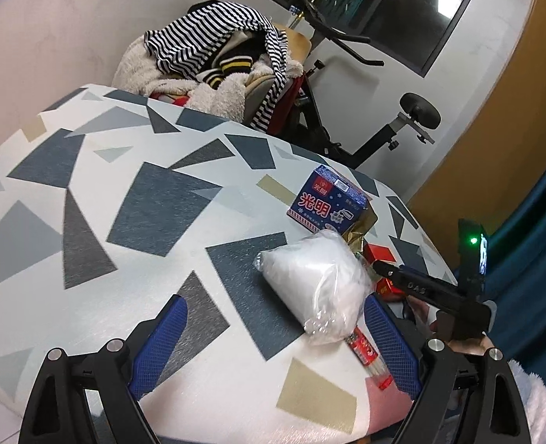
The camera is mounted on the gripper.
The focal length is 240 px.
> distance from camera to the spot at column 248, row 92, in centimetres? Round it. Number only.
61
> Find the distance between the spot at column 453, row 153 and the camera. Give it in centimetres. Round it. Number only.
57
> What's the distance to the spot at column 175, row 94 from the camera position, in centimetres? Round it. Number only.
65
